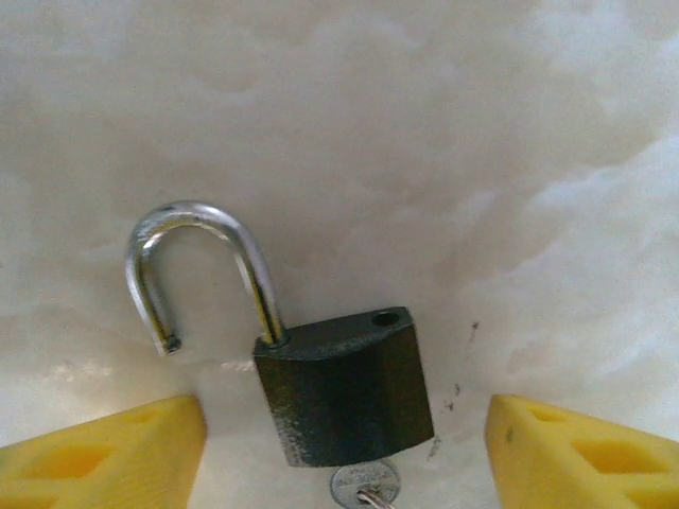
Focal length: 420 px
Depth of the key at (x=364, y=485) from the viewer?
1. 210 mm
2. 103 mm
2

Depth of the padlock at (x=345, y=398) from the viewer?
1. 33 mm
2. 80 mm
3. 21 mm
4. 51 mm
2

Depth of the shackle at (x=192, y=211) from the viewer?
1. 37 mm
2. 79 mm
2

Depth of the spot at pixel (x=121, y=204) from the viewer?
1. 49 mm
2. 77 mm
2

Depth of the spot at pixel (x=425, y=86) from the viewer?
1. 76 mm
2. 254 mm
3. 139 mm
1

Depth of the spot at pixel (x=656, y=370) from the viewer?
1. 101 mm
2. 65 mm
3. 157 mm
1

